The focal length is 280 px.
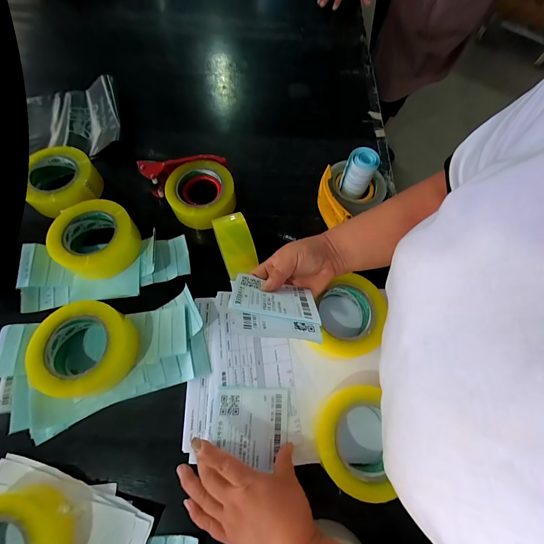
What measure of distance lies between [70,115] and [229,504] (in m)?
0.79

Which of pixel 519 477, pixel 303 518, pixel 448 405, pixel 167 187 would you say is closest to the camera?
pixel 519 477

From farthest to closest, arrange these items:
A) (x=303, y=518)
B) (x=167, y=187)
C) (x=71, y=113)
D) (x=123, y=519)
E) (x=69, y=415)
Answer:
(x=71, y=113), (x=167, y=187), (x=69, y=415), (x=123, y=519), (x=303, y=518)

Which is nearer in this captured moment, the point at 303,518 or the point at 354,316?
the point at 303,518

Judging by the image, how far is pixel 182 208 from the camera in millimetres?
492

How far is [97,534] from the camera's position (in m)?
0.35

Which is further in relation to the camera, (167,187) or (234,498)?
(167,187)

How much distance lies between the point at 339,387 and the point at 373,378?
0.176 ft

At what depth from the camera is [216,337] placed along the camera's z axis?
447 mm

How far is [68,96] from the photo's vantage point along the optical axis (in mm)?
648

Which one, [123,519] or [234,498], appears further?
[123,519]

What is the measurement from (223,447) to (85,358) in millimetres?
245

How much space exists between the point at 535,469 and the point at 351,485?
251mm

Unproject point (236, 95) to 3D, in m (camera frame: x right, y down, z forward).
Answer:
(-0.103, -0.515, 0.825)

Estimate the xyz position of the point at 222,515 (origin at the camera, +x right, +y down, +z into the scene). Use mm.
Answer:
(-54, 268, 312)

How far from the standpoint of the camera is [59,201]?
1.642 ft

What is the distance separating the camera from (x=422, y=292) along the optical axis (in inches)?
9.56

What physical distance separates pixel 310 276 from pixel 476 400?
24.3 centimetres

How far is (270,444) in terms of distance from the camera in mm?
395

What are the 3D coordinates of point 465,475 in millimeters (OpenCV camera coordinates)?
(123, 129, 180)

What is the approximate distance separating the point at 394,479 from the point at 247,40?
1.43 meters

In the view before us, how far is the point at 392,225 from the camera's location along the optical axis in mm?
380

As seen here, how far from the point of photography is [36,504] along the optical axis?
0.33 m
